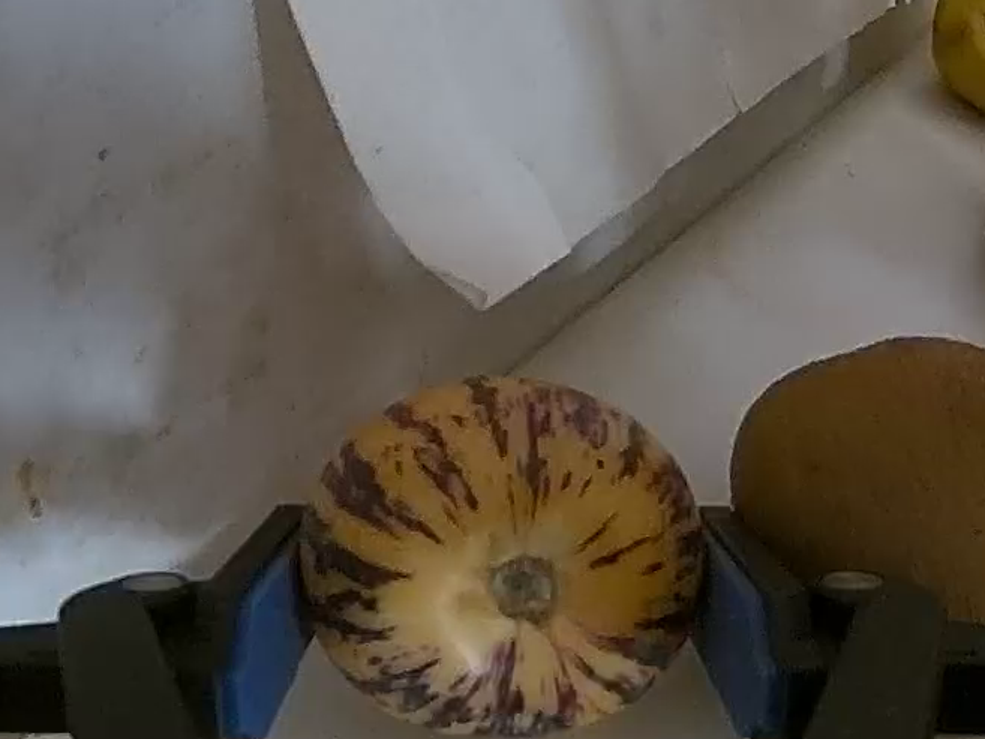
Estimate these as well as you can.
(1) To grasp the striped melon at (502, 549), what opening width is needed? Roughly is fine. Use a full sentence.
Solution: Measured across, the striped melon at (502, 549) comes to 5 cm.
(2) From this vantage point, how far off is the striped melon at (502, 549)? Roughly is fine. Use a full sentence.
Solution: From the viewpoint of this photo, the striped melon at (502, 549) is 13 cm away.
